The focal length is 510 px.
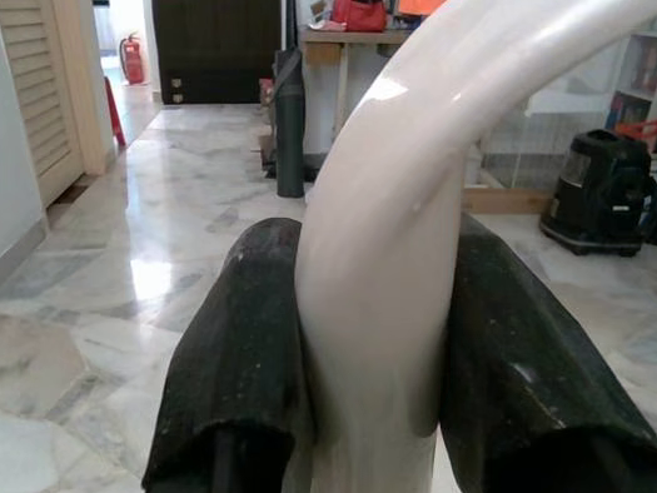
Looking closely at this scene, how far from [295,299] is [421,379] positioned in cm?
2.0

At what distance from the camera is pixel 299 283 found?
0.218ft

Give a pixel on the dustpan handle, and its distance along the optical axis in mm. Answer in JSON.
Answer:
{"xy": [387, 324], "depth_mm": 62}

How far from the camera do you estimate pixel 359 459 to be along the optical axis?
75mm

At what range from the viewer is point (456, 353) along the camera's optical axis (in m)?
0.064

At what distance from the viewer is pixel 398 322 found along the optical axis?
62mm

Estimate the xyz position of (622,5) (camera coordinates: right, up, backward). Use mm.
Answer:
(46, 38, -82)

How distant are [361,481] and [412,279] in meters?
0.036

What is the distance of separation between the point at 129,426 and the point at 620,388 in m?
1.138

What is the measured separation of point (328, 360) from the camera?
6.7cm

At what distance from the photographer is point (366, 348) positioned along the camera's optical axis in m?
0.064

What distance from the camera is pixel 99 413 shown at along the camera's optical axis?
3.521 feet

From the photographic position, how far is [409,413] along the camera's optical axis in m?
0.071

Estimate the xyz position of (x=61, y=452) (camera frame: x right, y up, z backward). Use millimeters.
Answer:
(-531, -411, -980)
